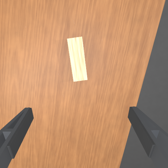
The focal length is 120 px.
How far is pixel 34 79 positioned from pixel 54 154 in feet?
0.766

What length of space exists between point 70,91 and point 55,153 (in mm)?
197

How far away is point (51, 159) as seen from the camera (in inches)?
14.84

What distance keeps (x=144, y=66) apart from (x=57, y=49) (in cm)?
22.4

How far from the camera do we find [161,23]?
957 millimetres

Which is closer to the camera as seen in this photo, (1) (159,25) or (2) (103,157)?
(2) (103,157)

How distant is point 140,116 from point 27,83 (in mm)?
294

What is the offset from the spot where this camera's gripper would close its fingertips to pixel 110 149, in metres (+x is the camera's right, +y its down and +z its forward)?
(0.083, 0.170, 0.257)

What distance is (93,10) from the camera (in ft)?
0.962

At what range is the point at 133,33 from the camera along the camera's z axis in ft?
1.010

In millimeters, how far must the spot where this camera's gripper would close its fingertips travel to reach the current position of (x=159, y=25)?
1116

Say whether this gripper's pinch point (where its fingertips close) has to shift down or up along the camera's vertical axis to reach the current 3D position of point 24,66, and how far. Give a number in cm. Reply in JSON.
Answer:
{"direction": "up", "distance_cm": 7.2}

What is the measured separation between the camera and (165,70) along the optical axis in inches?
40.84

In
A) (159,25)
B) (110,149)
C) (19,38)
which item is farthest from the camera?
(159,25)

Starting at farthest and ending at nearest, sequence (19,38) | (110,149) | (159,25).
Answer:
(159,25) → (110,149) → (19,38)

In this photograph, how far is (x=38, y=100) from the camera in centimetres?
33.5

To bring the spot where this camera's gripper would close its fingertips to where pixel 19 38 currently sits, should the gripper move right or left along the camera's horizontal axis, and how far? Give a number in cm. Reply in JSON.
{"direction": "left", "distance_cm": 15.5}

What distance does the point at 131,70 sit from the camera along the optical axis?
328mm

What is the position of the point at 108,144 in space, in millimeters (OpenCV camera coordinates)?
(70, 178, 373)

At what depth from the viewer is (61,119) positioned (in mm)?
350

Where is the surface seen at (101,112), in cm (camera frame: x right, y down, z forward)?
(4.9, 8.1, 35.0)

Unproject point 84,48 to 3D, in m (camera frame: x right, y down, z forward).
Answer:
(0.002, -0.088, 0.311)

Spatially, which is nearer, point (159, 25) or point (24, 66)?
point (24, 66)

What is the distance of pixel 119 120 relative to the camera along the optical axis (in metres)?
0.357

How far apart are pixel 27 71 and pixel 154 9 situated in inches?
13.48

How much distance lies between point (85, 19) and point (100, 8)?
0.042 meters
